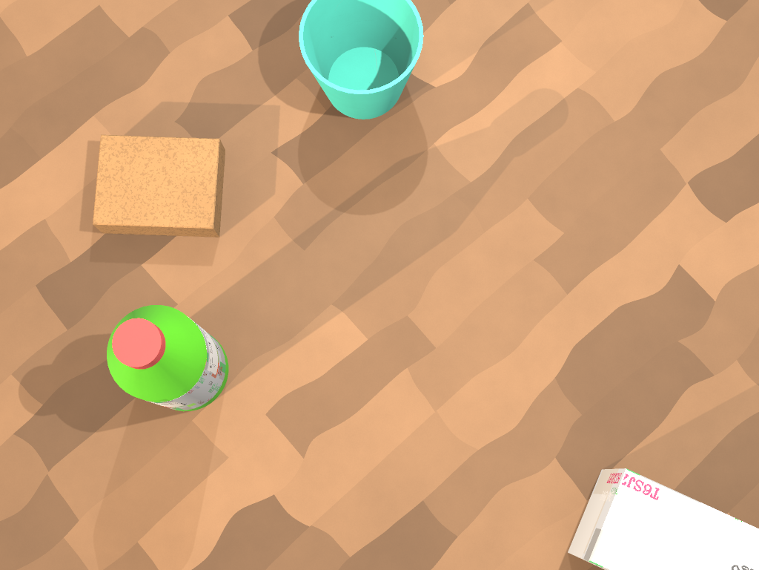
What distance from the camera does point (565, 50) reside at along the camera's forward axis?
0.825 metres

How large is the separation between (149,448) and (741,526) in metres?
0.425

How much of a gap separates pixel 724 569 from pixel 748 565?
1.6cm

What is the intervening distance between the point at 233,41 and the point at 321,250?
18.8cm

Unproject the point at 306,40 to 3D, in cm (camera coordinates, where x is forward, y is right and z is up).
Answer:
(74.5, -5.3, 17.8)

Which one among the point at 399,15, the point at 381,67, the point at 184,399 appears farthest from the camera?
the point at 381,67

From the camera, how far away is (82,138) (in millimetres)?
814

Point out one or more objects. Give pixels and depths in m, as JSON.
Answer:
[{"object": "cup", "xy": [361, 51], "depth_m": 0.822}, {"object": "box", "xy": [159, 185], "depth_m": 0.776}]

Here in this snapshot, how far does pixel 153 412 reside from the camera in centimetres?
77.4

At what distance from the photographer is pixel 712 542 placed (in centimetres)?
67.5

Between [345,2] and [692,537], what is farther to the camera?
[345,2]

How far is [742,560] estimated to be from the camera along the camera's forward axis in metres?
0.672

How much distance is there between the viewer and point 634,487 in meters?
0.682

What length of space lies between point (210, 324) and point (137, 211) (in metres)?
0.102

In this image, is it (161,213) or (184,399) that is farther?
(161,213)

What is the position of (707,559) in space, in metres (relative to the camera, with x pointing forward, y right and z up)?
(0.673, 0.216, -0.180)

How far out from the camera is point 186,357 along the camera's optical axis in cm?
65.6

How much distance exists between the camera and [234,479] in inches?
30.08
